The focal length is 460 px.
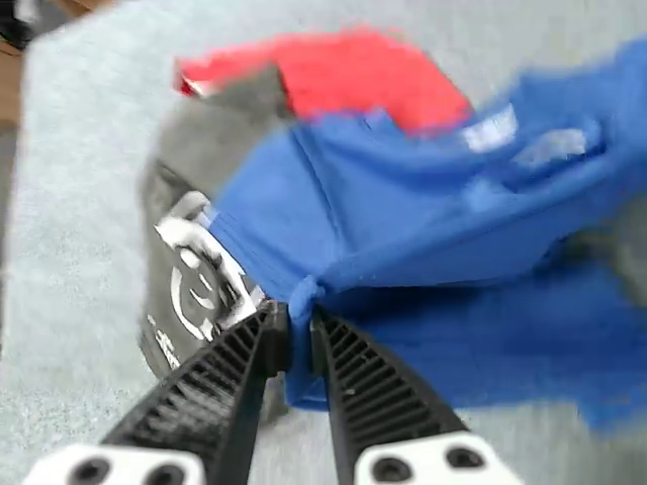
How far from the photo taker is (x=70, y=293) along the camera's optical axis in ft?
1.477

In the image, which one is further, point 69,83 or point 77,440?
point 69,83

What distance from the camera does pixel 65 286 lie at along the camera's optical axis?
45.6cm

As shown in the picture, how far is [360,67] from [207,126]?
0.424 feet

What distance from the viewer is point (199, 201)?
353 millimetres

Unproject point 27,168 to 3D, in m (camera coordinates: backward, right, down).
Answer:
(-0.529, -0.326, -0.080)

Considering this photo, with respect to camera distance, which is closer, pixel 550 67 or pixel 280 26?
pixel 550 67

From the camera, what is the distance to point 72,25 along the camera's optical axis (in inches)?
22.24

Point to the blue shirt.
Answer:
(474,244)

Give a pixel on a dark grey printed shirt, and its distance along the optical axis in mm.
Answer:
(192, 273), 336 mm

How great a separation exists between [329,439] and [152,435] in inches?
10.17

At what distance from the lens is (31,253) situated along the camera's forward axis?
1.605 ft

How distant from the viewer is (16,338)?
46.5 centimetres

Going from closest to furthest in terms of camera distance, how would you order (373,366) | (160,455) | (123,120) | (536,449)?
1. (160,455)
2. (373,366)
3. (536,449)
4. (123,120)

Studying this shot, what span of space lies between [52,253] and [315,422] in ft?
1.087

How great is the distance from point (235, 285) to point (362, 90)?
0.571 ft

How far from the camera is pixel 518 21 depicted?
0.330 meters

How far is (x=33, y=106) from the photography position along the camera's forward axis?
1.827 feet

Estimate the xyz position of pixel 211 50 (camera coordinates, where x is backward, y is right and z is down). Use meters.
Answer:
(-0.453, -0.099, -0.185)
